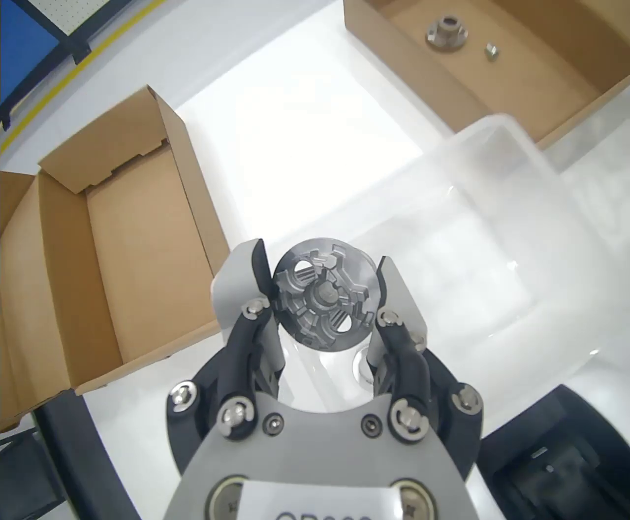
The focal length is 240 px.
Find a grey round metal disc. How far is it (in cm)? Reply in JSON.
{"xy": [319, 306], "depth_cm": 12.2}
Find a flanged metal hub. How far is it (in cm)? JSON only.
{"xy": [446, 31], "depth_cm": 25.6}
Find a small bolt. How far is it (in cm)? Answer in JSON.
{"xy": [490, 51], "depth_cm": 26.9}
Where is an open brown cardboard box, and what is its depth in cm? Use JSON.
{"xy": [143, 235], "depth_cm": 33.8}
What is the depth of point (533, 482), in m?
0.440
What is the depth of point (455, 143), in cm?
19.8
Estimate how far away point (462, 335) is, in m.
0.252
